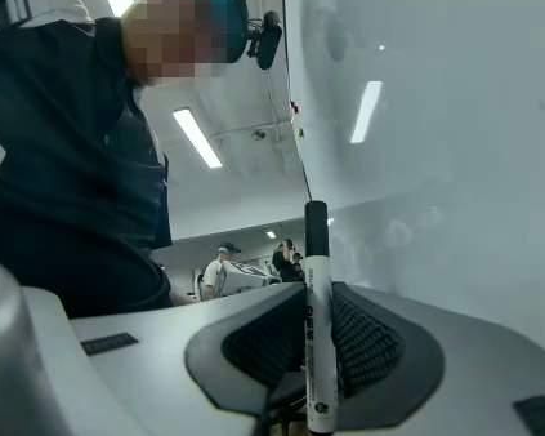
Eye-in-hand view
[request] How far is it from the surface at (231, 280) over to the surface at (254, 200) (cm)? Roughly is fine. Return JSON.
[reply] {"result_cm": 367}
[request] Of the two, the surface at (254, 200) and the surface at (286, 106), which one is farther back? Return JSON.
[reply] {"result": "surface at (254, 200)"}
[request] the camera and the surface at (272, 204) less than 580 cm apart? Return JSON.
[reply] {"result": true}
[request] Tell me how far into the scene the surface at (210, 87) sits, measured from the camera. I need it in cm. Roughly is fine. Return JSON.
[reply] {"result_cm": 202}
[request] Distance of the surface at (249, 121) relative to the surface at (210, 87) (cm)? Roughly is fine. Return JSON.
[reply] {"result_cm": 71}
[request] Quick one: depth of the surface at (231, 280) (cm)? Roughly is fine. Return JSON.
[reply] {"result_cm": 28}
[request] What's the distance from my viewpoint to the surface at (299, 216) (cm)? Roughly is fine. Return JSON.
[reply] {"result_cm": 374}
